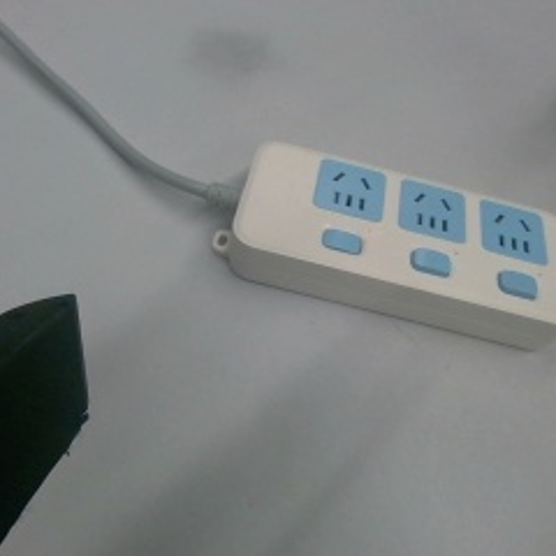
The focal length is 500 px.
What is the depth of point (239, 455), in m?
0.202
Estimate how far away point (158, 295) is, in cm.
23.5
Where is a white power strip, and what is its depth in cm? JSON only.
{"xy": [362, 237], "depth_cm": 23.4}
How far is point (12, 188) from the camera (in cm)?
25.6
